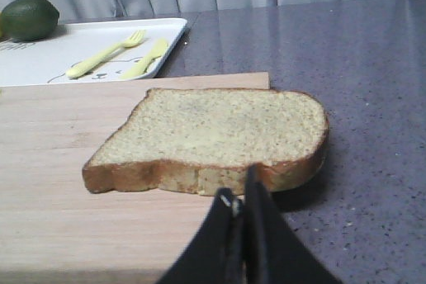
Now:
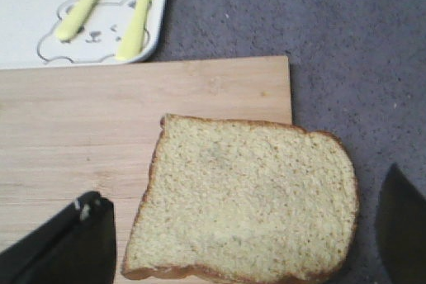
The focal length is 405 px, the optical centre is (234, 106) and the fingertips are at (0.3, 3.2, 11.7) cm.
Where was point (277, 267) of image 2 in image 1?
[244, 159]
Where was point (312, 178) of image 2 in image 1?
[283, 113]
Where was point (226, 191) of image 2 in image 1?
[200, 122]
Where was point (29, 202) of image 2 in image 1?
[4, 151]
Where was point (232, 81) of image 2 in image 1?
[216, 85]
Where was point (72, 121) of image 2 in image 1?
[64, 108]
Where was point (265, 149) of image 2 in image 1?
[241, 100]
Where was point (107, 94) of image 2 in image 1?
[102, 94]
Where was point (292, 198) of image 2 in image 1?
[263, 123]
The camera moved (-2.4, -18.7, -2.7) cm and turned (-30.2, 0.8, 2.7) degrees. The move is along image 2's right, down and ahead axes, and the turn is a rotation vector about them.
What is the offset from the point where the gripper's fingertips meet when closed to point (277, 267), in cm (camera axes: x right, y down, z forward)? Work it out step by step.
Match in image 1: (244, 159)
Lens distortion: small
Corrected for the turn = (244, 159) rotated by (30.2, -0.8, -2.7) degrees = (236, -64)
Parallax in y = -64 - 267 = -331 px
Pixels from centre = -64 - 106 = -170 px
Depth = (focal length · move down - pixels from centre · move ahead) / parallax = (405 · (-18.7) - (-170) · (-2.7)) / (-331) = (-7573.5 - 459) / (-331) = -8032.5 / (-331) = 24.3 cm
Right of the camera = (x - centre x) · depth / focal length = (277 - 234) · 24.3 / 405 = 2.6 cm
Down from the camera = (y - centre y) · depth / focal length = (267 - 106) · 24.3 / 405 = 9.7 cm
Offset = (right, down, depth) - fingertips = (2.6, 9.7, 24.3) - (0.3, 3.2, 11.7) = (2.3, 6.5, 12.6) cm
If I closed now, would that point be between the fingertips? no
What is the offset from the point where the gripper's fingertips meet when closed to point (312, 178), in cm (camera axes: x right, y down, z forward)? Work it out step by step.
Match in image 1: (283, 113)
Lens distortion: small
Corrected for the turn = (283, 113) rotated by (30.2, -0.8, -2.7) degrees = (279, -123)
Parallax in y = -123 - 178 = -301 px
Pixels from centre = -123 - 106 = -229 px
Depth = (focal length · move down - pixels from centre · move ahead) / parallax = (405 · (-18.7) - (-229) · (-2.7)) / (-301) = (-7573.5 - 618.3) / (-301) = -8191.8 / (-301) = 27.2 cm
Right of the camera = (x - centre x) · depth / focal length = (312 - 234) · 27.2 / 405 = 5.2 cm
Down from the camera = (y - centre y) · depth / focal length = (178 - 106) · 27.2 / 405 = 4.8 cm
Offset = (right, down, depth) - fingertips = (5.2, 4.8, 27.2) - (0.3, 3.2, 11.7) = (4.9, 1.6, 15.5) cm
If I closed now, would that point be between the fingertips? no
